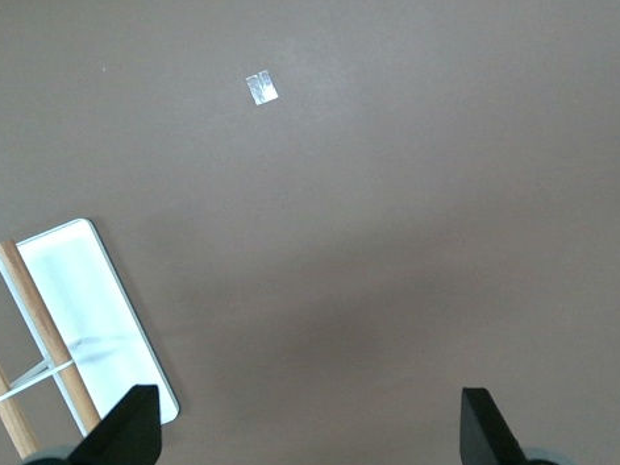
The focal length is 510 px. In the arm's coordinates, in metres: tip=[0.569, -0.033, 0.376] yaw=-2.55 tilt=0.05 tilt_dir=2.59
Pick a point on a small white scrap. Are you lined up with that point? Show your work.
Small white scrap: pixel (259, 83)
Spot straight below the gripper: (328, 215)
Error right in the image ≈ -0.066 m
Error up in the image ≈ 0.140 m
Image right, in the arm's axes = (cos(yaw), sin(yaw)) = (cos(-2.55), sin(-2.55)) = (-0.830, -0.558)
Image up, in the arm's axes = (-sin(yaw), cos(yaw)) = (0.558, -0.830)
Move = error right × image right + error up × image up = -0.066 × (-0.830, -0.558) + 0.140 × (0.558, -0.830) = (0.133, -0.079) m
Target = tip + move = (0.569, -0.033) + (0.133, -0.079) = (0.702, -0.112) m
Length of the move = √(0.133² + (-0.079)²) = 0.155 m
Lined up (within 0.02 m)? 0.155 ≥ 0.02, so no
